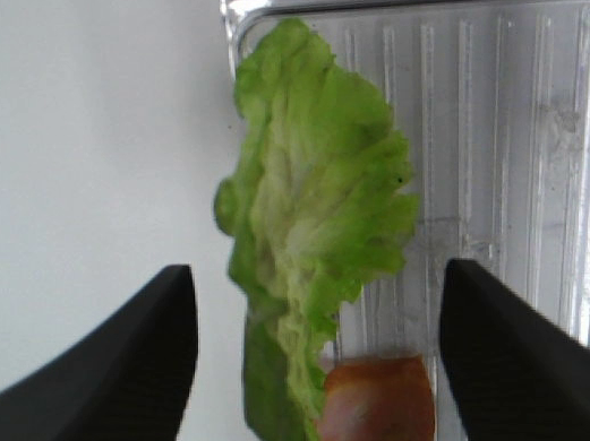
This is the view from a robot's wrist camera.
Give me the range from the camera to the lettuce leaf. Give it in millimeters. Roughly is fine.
156 mm.

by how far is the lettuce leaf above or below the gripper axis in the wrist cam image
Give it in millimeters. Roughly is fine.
2 mm up.

